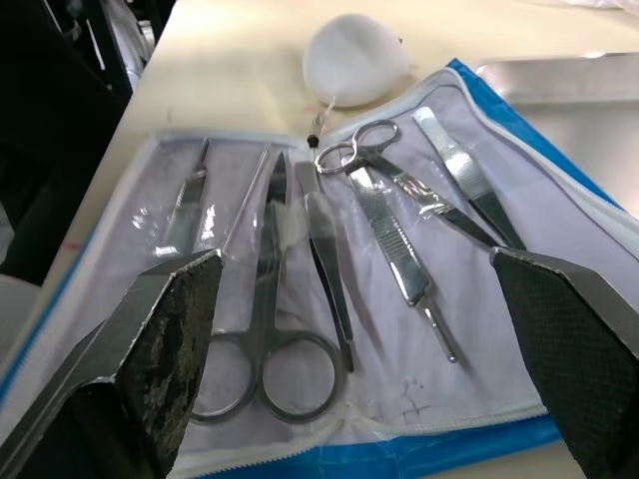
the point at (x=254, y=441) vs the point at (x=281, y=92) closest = The point at (x=254, y=441)
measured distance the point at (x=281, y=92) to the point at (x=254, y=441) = 0.228 m
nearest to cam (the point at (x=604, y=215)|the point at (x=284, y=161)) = The point at (x=604, y=215)
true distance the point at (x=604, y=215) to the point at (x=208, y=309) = 0.144 m
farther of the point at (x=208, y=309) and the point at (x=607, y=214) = The point at (x=607, y=214)
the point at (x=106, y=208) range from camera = 0.164 m
